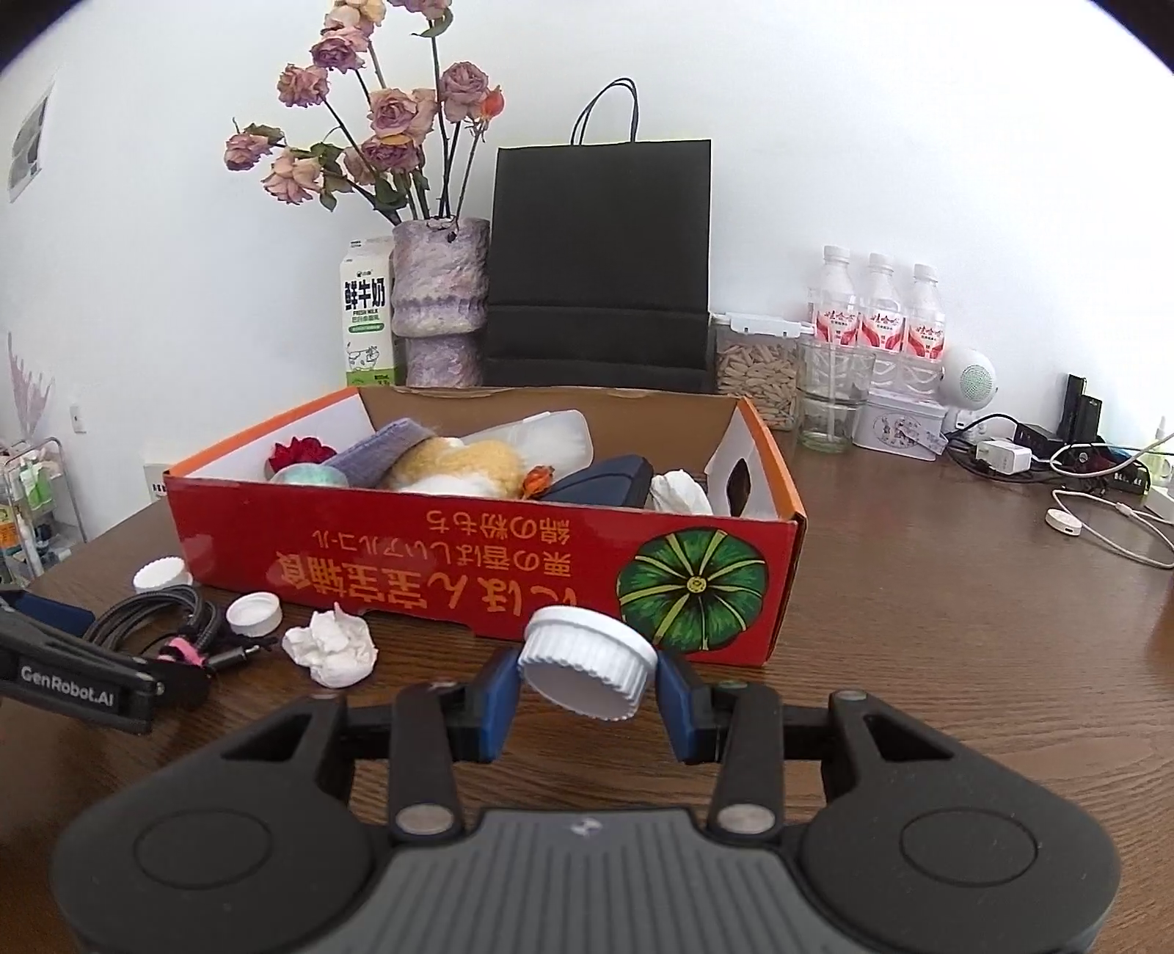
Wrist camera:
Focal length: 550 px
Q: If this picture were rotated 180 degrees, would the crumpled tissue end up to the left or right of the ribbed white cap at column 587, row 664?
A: Right
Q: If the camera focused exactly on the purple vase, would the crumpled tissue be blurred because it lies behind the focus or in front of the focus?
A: In front of the focus
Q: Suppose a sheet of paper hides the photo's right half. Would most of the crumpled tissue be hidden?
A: No
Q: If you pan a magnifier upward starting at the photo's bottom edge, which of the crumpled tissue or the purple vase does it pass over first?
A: The crumpled tissue
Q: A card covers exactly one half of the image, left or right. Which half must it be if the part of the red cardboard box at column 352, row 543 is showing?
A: Right
